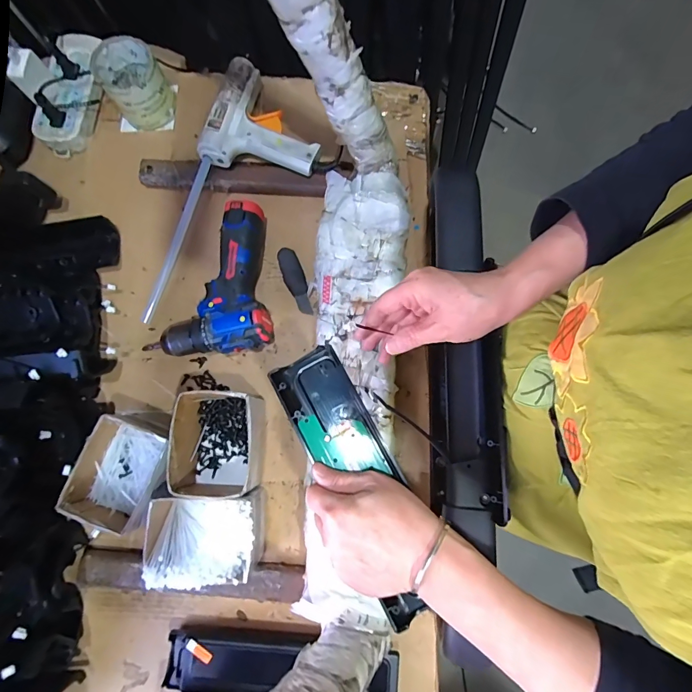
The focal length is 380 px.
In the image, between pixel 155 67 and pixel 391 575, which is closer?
pixel 391 575

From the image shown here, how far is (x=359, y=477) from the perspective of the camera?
0.33m

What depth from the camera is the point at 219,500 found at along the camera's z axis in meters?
0.43

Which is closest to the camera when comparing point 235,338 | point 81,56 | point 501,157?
point 235,338

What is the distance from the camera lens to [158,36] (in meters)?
0.82

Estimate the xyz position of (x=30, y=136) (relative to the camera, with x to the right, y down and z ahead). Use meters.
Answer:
(-0.488, -0.323, 0.593)

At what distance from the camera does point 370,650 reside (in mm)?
384

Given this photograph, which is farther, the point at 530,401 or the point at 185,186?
the point at 185,186

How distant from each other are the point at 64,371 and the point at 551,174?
85.62 inches

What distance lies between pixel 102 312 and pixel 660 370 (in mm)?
619

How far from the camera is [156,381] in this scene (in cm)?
53.6

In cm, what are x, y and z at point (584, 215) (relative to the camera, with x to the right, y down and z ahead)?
(17.2, -9.4, 27.7)

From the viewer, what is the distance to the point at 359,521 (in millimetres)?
296

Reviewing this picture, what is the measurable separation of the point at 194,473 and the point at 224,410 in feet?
0.29

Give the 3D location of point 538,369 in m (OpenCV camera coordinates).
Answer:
(0.163, 0.020, 0.324)

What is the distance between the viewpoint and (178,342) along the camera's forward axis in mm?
514

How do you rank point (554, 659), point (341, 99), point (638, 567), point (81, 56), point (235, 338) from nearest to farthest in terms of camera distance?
point (638, 567)
point (554, 659)
point (341, 99)
point (235, 338)
point (81, 56)

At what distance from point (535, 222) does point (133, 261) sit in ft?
1.75

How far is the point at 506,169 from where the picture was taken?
5.600ft

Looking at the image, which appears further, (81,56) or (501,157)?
(501,157)

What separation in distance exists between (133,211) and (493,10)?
93.6cm

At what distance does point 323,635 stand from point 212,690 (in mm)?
177

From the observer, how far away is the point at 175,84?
626 millimetres
